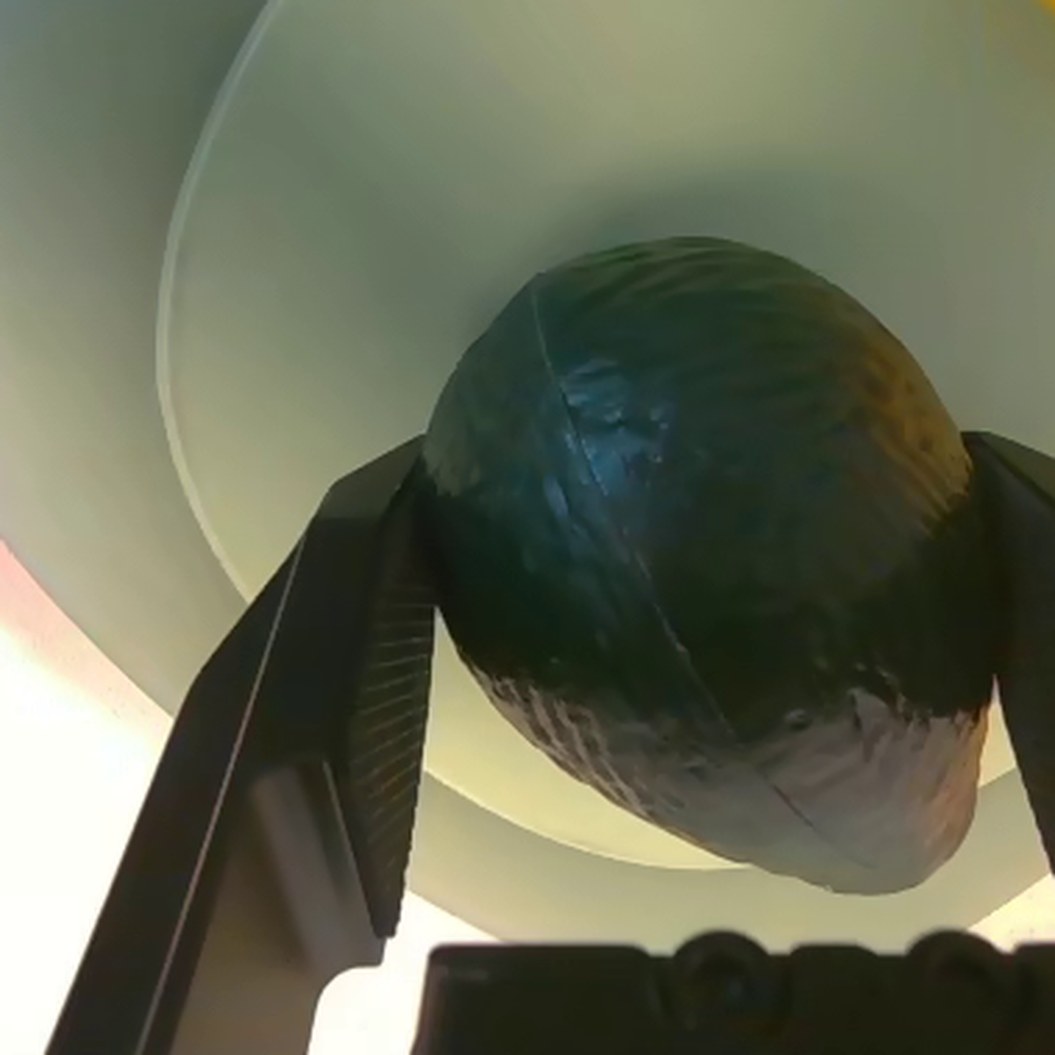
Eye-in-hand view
Q: Is the pixel column number of the dark green toy avocado at pixel <705, 519> lower than that of the image's centre column?
A: No.
Q: Should a centred tool travel towards or away from the right side of the frame to grab the dark green toy avocado at pixel <705, 519>?
A: Towards.
